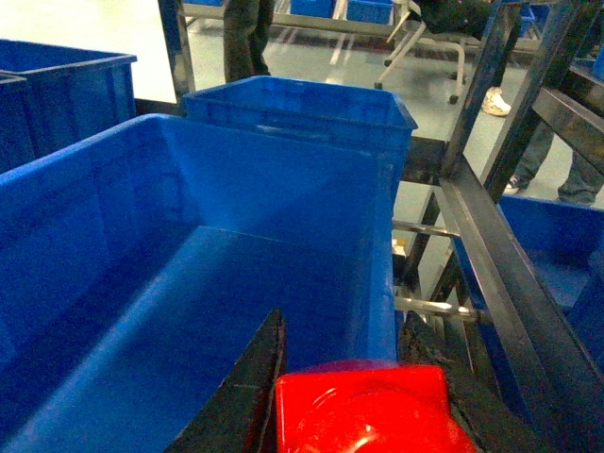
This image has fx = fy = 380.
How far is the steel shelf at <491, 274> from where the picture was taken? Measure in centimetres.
56.2 centimetres.

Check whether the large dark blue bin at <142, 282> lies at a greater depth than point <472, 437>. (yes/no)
Yes.

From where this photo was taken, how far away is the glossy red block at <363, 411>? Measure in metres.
0.064 metres.

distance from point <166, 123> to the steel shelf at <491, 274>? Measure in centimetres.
51.0 centimetres.

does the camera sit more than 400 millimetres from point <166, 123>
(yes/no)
Yes.

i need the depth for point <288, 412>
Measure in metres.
0.069 metres.

